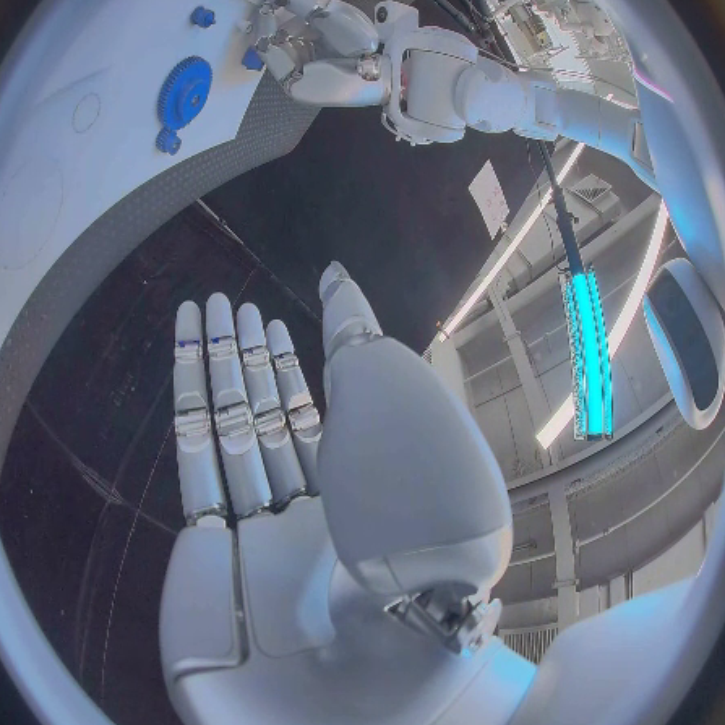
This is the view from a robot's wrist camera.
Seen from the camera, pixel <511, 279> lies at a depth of 2.5 metres.
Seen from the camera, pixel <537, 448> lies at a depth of 1.9 metres.
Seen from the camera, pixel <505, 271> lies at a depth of 2.4 metres.
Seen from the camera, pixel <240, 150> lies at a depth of 0.3 metres.
